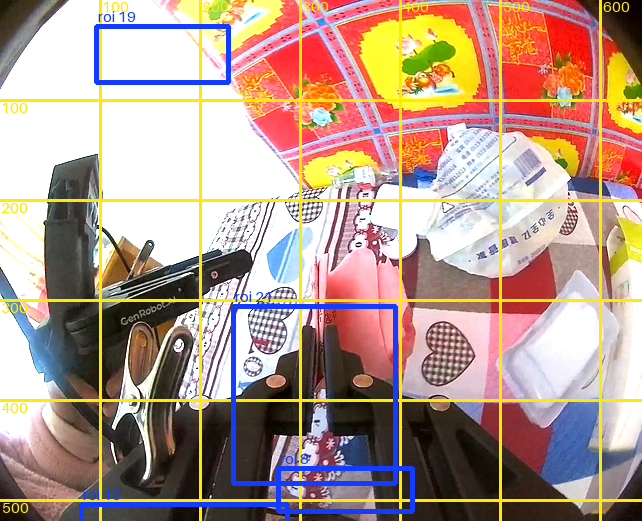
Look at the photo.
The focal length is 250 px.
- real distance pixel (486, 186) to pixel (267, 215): 32.1 cm.
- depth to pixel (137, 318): 9.8 cm.
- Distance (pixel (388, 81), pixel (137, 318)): 28.6 cm.
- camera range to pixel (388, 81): 19.3 cm.
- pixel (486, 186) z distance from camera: 20.1 cm.
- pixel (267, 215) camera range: 39.3 cm.
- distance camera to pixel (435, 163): 27.3 cm.
